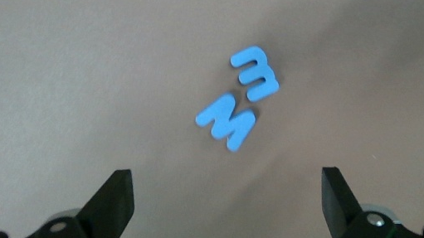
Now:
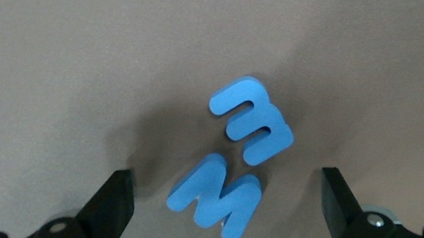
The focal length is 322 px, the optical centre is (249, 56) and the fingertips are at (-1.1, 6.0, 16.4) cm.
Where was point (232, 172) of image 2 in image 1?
[239, 104]
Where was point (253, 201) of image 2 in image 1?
[249, 125]
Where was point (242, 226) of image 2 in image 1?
[241, 140]
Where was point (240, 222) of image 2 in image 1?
[239, 138]
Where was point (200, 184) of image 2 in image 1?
[218, 110]
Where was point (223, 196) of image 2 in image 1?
[231, 120]
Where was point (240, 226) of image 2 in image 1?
[239, 140]
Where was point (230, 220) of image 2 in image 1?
[233, 136]
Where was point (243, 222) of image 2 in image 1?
[241, 138]
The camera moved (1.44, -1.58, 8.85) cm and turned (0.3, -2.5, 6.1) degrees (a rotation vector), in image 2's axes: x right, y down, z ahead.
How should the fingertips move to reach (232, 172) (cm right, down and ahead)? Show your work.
In image 1: (239, 104)
Lens distortion: small
Corrected for the turn = (239, 104) rotated by (-0.3, 2.5, -6.1) degrees = (258, 106)
Shift in y = 106 − 172 = -66 px
Pixels from centre = 106 − 56 = 50 px
Depth = (focal length × move down − pixels from centre × move ahead) ÷ shift = (322 × (-1.58) − 50 × 8.85) ÷ (-66) = (-508.76 − 442.5) ÷ (-66) = -951.26 ÷ (-66) = 14.4 cm
Right of the camera = (x − centre x) × depth ÷ focal length = (232 − 249) × 14.4 ÷ 322 = -0.8 cm
Down from the camera = (y − centre y) × depth ÷ focal length = (172 − 56) × 14.4 ÷ 322 = 5.2 cm
From the fingertips = (right, down, depth) − fingertips = (-0.8, 5.2, 14.4) − (-1.1, 6.0, 16.4) = (0.3, -0.8, -2.0) cm
Between the fingers? yes
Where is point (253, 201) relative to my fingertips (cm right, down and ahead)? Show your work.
In image 1: (249, 125)
Lens distortion: small
Corrected for the turn = (249, 125) rotated by (-0.3, 2.5, -6.1) degrees = (270, 126)
Shift in y = 126 − 201 = -75 px
Pixels from centre = 126 − 56 = 70 px
Depth = (focal length × move down − pixels from centre × move ahead) ÷ shift = (322 × (-1.58) − 70 × 8.85) ÷ (-75) = (-508.76 − 619.5) ÷ (-75) = -1128.26 ÷ (-75) = 15.0 cm
Right of the camera = (x − centre x) × depth ÷ focal length = (253 − 249) × 15.0 ÷ 322 = 0.2 cm
Down from the camera = (y − centre y) × depth ÷ focal length = (201 − 56) × 15.0 ÷ 322 = 6.8 cm
From the fingertips = (right, down, depth) − fingertips = (0.2, 6.8, 15.0) − (-1.1, 6.0, 16.4) = (1.3, 0.8, -1.4) cm
Between the fingers? yes
